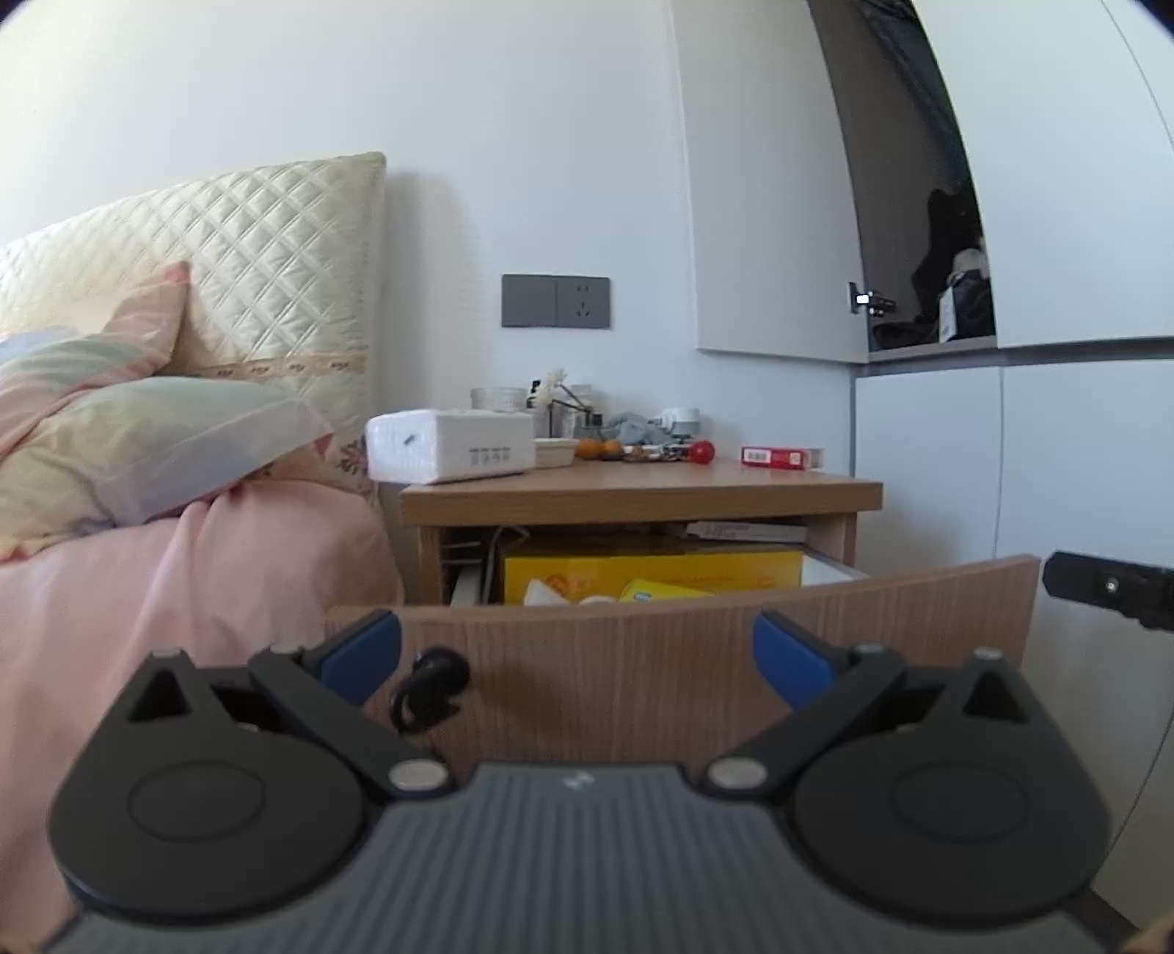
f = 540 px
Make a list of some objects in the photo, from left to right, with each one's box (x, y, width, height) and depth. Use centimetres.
1. white tissue pack: [365, 409, 171, 75], 41.2 cm
2. wooden nightstand: [399, 460, 483, 144], 38.6 cm
3. white small container: [470, 387, 58, 25], 69.8 cm
4. gray wall socket: [502, 274, 109, 55], 80.2 cm
5. yellow box: [503, 537, 300, 68], 41.8 cm
6. white small container: [534, 438, 45, 31], 58.4 cm
7. orange fruit: [575, 438, 28, 21], 71.1 cm
8. gray cloth: [602, 412, 70, 33], 76.6 cm
9. red ball: [688, 440, 27, 25], 64.0 cm
10. red small box: [740, 446, 84, 24], 57.6 cm

